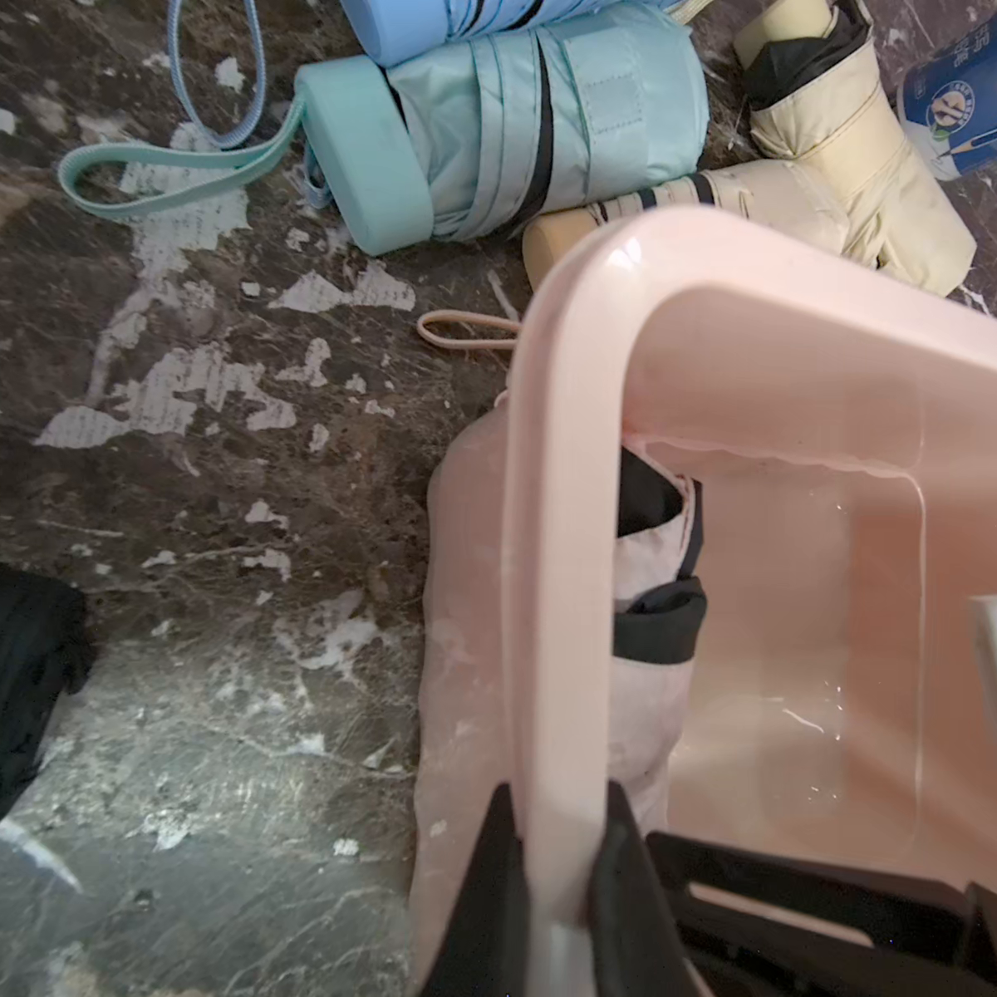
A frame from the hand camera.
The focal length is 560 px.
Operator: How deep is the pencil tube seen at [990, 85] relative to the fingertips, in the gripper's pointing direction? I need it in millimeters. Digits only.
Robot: 276
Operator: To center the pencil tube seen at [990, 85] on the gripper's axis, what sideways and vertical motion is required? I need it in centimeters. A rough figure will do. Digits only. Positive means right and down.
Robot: +22, -13
